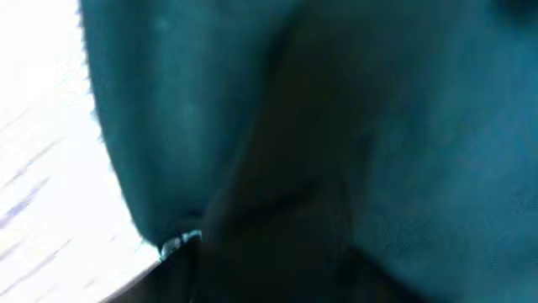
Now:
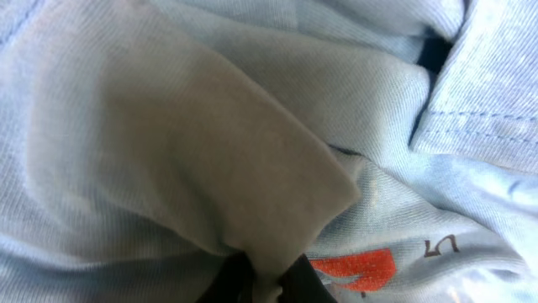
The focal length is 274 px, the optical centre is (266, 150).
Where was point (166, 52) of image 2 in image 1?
out of view
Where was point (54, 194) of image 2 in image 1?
out of view
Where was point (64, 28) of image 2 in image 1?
out of view
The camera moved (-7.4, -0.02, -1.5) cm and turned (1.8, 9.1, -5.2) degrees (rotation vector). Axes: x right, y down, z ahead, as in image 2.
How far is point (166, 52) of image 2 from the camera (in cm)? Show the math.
Match in image 1: out of view, so can't triangulate
Estimated depth: about 8.0 cm
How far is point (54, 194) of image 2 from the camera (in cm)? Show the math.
Match in image 1: out of view, so can't triangulate
Estimated depth: about 8.1 cm
